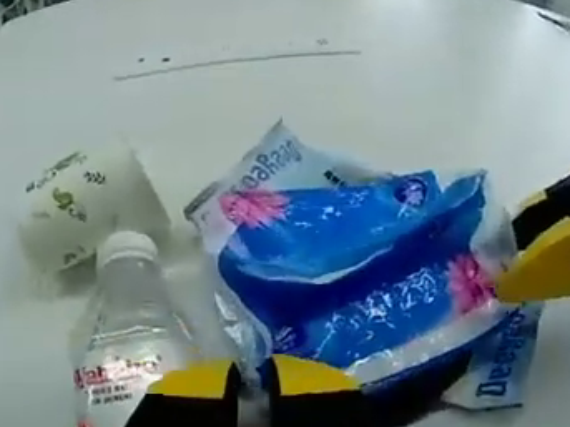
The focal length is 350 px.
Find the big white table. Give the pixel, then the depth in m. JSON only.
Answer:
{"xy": [409, 58], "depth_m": 0.399}

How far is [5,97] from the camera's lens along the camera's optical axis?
13.34 inches

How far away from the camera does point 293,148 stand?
24.3 cm

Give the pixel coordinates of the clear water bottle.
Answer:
[122, 341]

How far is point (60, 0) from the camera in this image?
5.745 feet

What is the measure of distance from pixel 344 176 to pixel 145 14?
515 millimetres

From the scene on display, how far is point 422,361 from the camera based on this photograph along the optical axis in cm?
12.8

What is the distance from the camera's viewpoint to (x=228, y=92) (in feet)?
1.058

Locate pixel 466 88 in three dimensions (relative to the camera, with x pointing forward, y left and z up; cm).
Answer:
(35.9, -21.8, 14.5)

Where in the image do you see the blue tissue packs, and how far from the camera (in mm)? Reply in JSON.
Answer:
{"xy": [368, 273], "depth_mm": 138}

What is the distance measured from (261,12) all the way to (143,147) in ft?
1.194

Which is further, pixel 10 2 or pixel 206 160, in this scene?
pixel 10 2

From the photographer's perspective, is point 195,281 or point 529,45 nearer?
point 195,281

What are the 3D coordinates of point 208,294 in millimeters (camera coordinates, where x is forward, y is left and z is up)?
(185, 41, -45)

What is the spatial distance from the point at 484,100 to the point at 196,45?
1.180ft

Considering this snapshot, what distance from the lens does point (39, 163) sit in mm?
252

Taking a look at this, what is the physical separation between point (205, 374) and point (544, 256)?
0.131m

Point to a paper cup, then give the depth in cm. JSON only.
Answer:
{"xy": [72, 213], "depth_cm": 15.5}

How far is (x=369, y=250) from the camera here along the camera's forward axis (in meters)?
0.138

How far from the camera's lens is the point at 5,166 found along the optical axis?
249 millimetres
